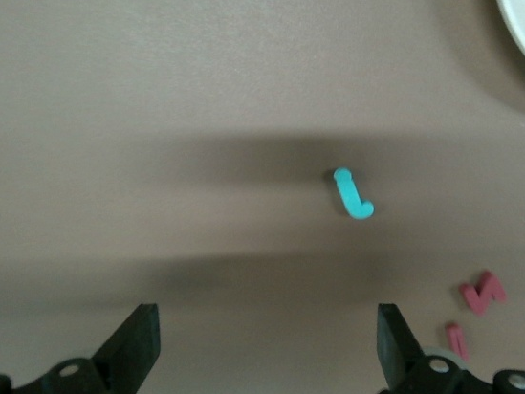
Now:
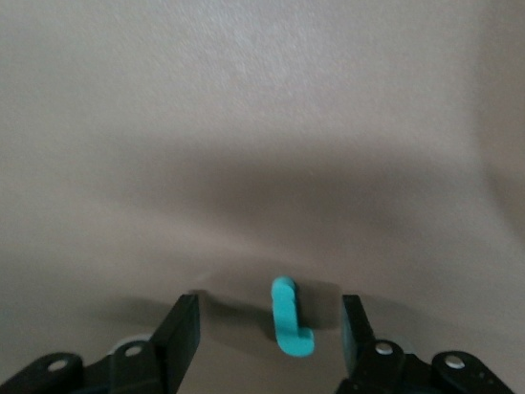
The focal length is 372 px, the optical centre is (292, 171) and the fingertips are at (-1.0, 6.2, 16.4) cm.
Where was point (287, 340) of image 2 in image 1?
[354, 208]
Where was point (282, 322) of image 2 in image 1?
[348, 198]
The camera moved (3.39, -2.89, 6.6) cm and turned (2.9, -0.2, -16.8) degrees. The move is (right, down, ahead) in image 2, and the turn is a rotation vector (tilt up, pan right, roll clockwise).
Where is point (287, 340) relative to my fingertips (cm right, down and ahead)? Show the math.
In image 1: (354, 208)
Lens distortion: small
Without the rotation = (354, 208) rotated by (-2.9, 0.2, 16.8) degrees = (340, 244)
Disparity in y = 244 − 340 = -96 px
Pixels from centre = 244 − 171 = 73 px
Depth = (focal length × move down − pixels from centre × move ahead) ÷ disparity = (372 × (-2.89) − 73 × 6.6) ÷ (-96) = (-1075.08 − 481.8) ÷ (-96) = -1556.88 ÷ (-96) = 16.2 cm
Right of the camera = (x − centre x) × depth ÷ focal length = (287 − 292) × 16.2 ÷ 372 = -0.2 cm
Down from the camera = (y − centre y) × depth ÷ focal length = (340 − 171) × 16.2 ÷ 372 = 7.4 cm
From the fingertips = (right, down, depth) − fingertips = (-0.2, 7.4, 16.2) − (-1.0, 6.2, 16.4) = (0.8, 1.2, -0.2) cm
If I closed now, would that point be between the fingertips? maybe
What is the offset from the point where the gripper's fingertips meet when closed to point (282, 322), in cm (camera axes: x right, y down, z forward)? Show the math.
In image 1: (348, 198)
Lens distortion: small
Without the rotation = (348, 198) rotated by (-2.9, 0.2, 16.8) degrees = (337, 232)
Disparity in y = 232 − 322 = -90 px
Pixels from centre = 232 − 171 = 61 px
Depth = (focal length × move down − pixels from centre × move ahead) ÷ disparity = (372 × (-2.89) − 61 × 6.6) ÷ (-90) = (-1075.08 − 402.6) ÷ (-90) = -1477.68 ÷ (-90) = 16.4 cm
Right of the camera = (x − centre x) × depth ÷ focal length = (282 − 292) × 16.4 ÷ 372 = -0.4 cm
Down from the camera = (y − centre y) × depth ÷ focal length = (322 − 171) × 16.4 ÷ 372 = 6.7 cm
From the fingertips = (right, down, depth) − fingertips = (-0.4, 6.7, 16.4) − (-1.0, 6.2, 16.4) = (0.6, 0.5, 0.0) cm
If I closed now, would that point be between the fingertips? yes
